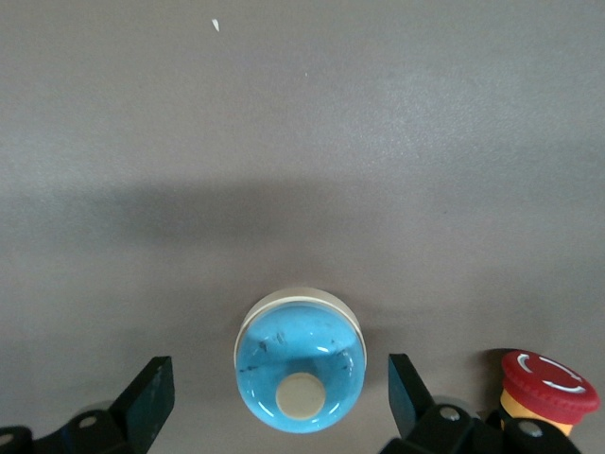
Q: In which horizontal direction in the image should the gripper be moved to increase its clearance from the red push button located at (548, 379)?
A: Left
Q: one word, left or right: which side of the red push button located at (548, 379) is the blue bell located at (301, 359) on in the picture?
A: Left
